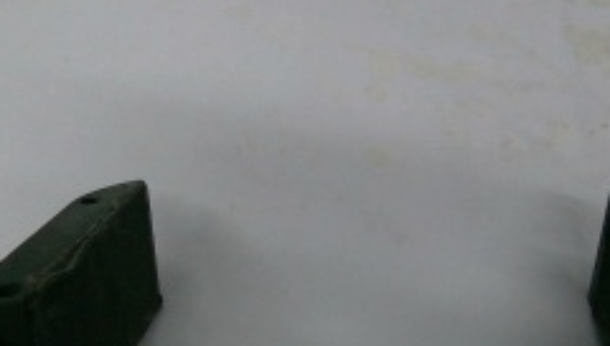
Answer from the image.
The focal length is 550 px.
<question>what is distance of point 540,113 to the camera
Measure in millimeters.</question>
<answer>124 millimetres</answer>
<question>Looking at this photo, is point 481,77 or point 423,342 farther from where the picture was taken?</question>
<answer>Point 481,77</answer>
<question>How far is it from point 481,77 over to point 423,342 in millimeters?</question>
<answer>64 millimetres</answer>
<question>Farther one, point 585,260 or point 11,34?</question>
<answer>Point 11,34</answer>
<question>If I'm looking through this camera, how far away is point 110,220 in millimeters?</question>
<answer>73 millimetres</answer>
